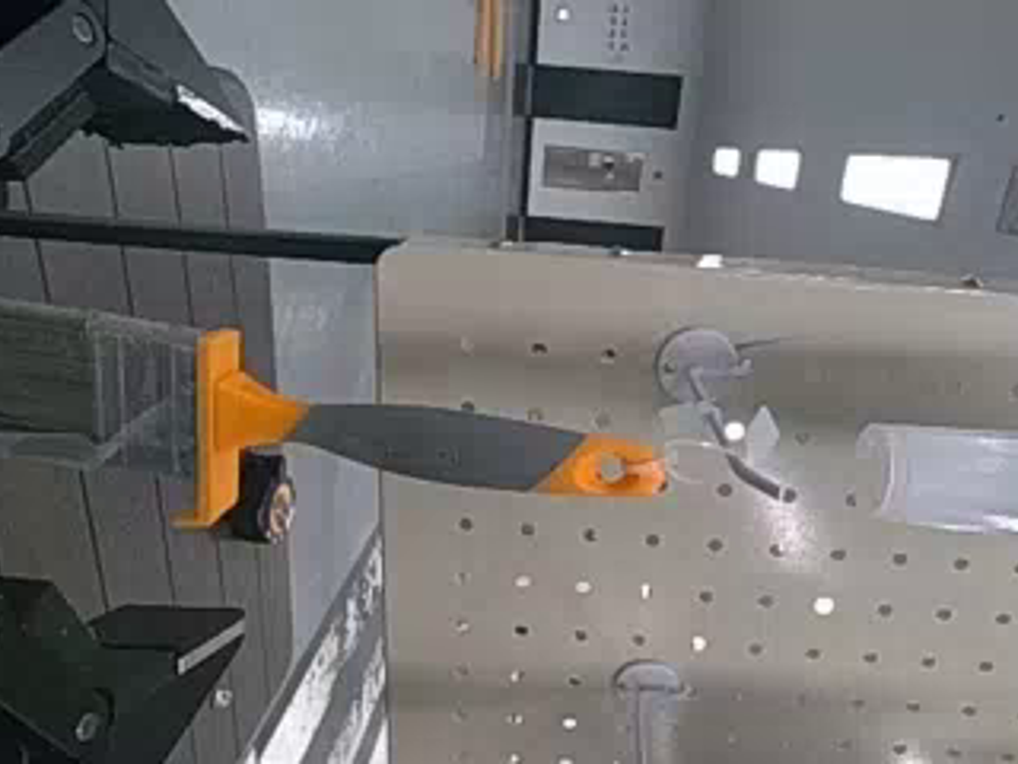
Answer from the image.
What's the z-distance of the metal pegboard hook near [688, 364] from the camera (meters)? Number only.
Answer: 0.286
